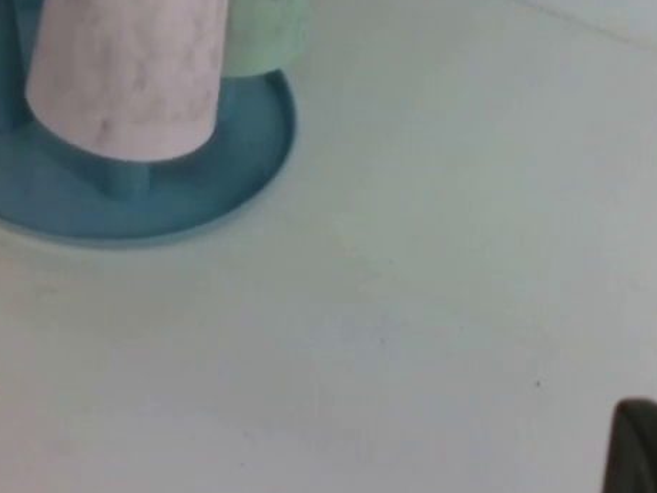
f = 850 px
> What distance separates point <312, 443> from the camera? Roughly is fine.
14 inches or so.
> what is distance of point <586, 374> to the camera
Roughly is fine.
I'd estimate 15 inches.
> distance from camera to point <128, 383>? Roughly is fine.
Close to 14 inches.
> How much distance lies between point <284, 63> and point <305, 242>, point to point? Roughly is fine.
That's roughly 3 inches.
> If I'm looking through this camera, how far away is point <465, 250>? Roughly is fine.
Its depth is about 17 inches.
> What depth would a depth sensor at the camera report for point <305, 242>? Roughly is fine.
16 inches from the camera.
> Please report the distance between the lens and point <284, 63>. Roughly is fine.
Approximately 15 inches.
